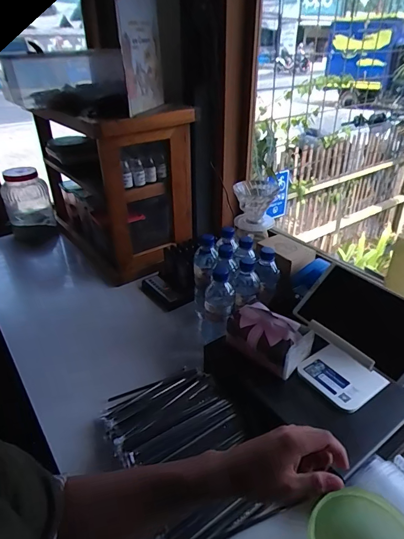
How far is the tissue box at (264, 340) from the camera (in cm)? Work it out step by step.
Edges: (233, 314), (305, 359)
True size ≈ 16.0 cm
Size in the image = √((305 - 233)² + (359 - 314)²) = 85 px
Focal length ≈ 370 px
Depth = focal length · true size / size in the image = 370 · 16.0 / 85 = 69.6 cm
